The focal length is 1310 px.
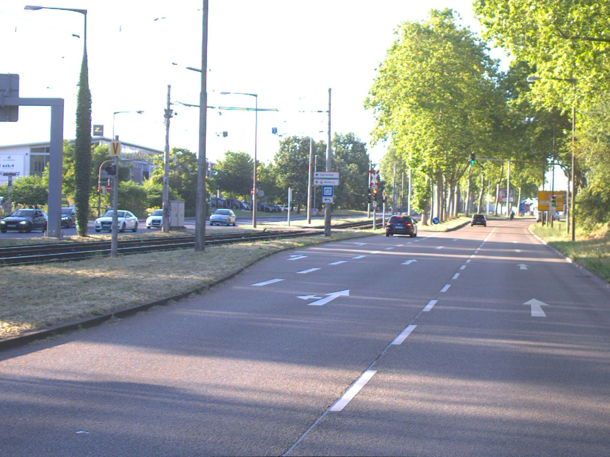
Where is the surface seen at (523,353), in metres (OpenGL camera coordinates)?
(2.59, -1.48, -15.47)

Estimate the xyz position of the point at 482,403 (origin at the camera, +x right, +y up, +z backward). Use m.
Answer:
(1.52, -1.49, -11.20)

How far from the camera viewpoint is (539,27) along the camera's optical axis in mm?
60345

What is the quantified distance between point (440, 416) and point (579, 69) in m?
61.9

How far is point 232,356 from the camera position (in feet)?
45.9

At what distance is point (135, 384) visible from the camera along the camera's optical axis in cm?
1153

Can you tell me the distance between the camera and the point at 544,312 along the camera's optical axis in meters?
22.3

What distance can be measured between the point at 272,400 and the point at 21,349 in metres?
4.00

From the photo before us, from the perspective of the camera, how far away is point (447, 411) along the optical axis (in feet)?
34.9

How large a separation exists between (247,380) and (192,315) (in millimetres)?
7285

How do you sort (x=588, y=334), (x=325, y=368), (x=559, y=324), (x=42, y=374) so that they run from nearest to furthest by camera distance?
(x=42, y=374) → (x=325, y=368) → (x=588, y=334) → (x=559, y=324)

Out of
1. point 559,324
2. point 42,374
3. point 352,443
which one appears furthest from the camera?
point 559,324

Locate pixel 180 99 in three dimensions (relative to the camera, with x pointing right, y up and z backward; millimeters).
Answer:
(-6878, 7121, -72327)

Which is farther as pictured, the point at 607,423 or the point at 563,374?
the point at 563,374

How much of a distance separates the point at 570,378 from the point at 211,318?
271 inches

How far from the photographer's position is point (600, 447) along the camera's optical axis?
30.0 feet

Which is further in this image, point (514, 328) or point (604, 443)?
point (514, 328)

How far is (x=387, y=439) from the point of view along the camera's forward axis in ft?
30.0

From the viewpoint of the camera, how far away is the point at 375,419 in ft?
32.7

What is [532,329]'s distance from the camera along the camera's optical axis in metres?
19.0

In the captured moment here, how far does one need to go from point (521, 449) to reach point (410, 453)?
864mm

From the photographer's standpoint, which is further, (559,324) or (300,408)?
(559,324)

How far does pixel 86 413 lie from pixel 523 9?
149ft
